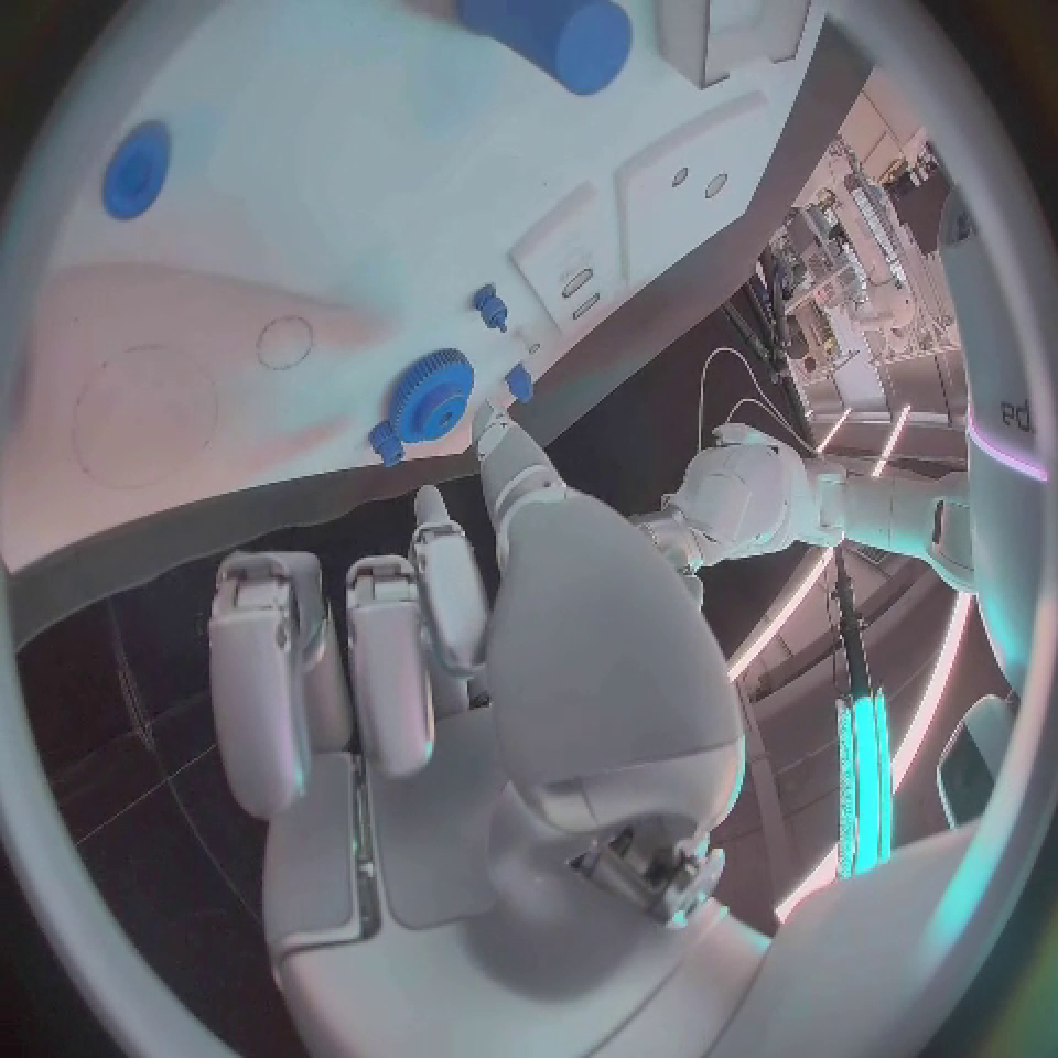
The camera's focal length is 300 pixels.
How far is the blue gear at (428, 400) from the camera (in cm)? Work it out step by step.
Actual span: about 5.7 cm
Edges: (408, 441), (454, 351)
Span in pixels = sqrt((454 - 408)^2 + (441 - 351)^2) = 101 px
Distance from the camera = focal length * actual span / span in pixels = 300 * 5.7 / 101 = 16.9 cm
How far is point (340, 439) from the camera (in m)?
0.169
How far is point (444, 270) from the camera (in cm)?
11.3
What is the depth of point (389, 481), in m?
0.288
